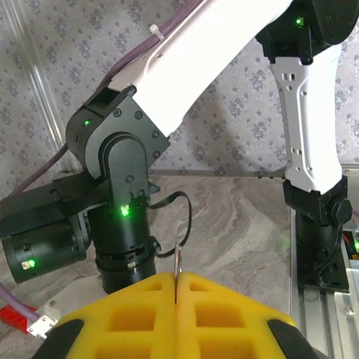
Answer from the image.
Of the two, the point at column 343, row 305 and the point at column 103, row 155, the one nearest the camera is the point at column 103, row 155.
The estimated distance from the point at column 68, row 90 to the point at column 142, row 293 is 93cm.
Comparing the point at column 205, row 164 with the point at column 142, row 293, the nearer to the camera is the point at column 142, row 293.
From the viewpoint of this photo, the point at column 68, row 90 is 89cm away.
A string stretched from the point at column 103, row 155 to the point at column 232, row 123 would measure 62cm.
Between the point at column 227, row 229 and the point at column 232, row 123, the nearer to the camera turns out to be the point at column 227, row 229.
